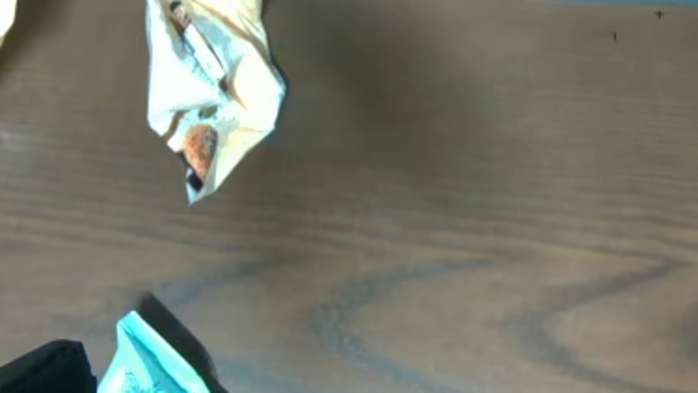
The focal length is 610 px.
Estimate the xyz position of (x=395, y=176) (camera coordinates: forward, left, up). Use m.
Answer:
(0.340, -0.026, 0.012)

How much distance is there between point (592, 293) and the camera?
334mm

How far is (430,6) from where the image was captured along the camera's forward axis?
1.201 ft

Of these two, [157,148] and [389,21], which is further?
[389,21]

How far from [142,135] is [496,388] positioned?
9.18 inches

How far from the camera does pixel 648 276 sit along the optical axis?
0.338 m

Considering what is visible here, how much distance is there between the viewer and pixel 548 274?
33.4 cm

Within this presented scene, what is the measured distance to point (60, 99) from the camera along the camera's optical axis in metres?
0.336

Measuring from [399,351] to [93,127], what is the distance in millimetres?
203

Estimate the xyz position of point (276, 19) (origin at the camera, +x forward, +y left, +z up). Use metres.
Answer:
(0.356, 0.043, 0.105)

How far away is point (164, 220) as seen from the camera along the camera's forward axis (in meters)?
0.326

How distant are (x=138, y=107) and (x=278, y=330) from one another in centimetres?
14.4

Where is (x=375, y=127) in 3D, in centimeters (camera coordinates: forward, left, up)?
(34.6, -1.5, 4.0)

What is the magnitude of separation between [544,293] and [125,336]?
0.216 meters

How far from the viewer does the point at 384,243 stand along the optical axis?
0.331 m

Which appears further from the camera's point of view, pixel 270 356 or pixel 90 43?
pixel 90 43

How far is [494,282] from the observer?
33.1 centimetres

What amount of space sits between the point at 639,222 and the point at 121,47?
0.314m

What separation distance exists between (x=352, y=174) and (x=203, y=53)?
0.337ft

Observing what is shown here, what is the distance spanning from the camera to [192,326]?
0.315 metres

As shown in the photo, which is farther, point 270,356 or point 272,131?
point 272,131
